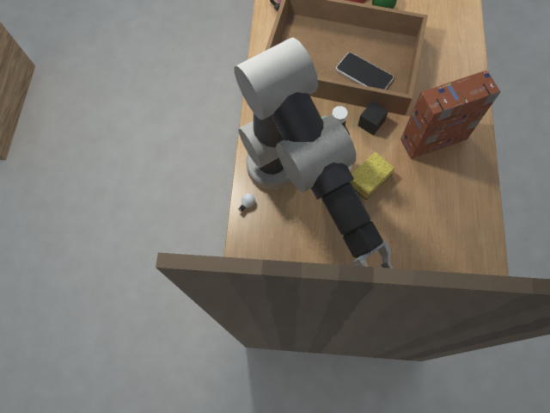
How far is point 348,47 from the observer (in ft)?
4.19

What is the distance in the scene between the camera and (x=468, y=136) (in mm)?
1150

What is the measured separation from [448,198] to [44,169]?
1748mm

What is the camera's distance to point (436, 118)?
98.8cm

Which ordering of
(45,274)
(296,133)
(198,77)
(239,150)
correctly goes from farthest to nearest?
(198,77)
(45,274)
(239,150)
(296,133)

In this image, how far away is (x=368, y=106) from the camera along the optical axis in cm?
115.6

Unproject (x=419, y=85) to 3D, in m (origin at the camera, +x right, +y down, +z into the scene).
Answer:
(0.377, -0.314, 1.229)

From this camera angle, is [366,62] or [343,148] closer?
[343,148]

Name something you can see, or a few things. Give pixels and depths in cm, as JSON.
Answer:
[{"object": "box", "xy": [449, 114], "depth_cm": 99.0}, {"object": "block", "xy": [372, 118], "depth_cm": 114.3}, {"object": "phone", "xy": [363, 72], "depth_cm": 123.6}, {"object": "sponge", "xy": [371, 175], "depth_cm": 110.4}]

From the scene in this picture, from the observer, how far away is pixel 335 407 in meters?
1.71

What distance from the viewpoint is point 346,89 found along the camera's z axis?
116.4 cm

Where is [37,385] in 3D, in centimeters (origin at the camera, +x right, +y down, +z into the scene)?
(-89.4, 67.1, 177.6)

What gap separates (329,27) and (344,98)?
24.6 cm

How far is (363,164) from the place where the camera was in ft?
3.65

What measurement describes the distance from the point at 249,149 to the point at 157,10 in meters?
1.73

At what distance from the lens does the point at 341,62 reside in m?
1.25

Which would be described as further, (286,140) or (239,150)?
(239,150)

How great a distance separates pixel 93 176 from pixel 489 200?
5.352ft
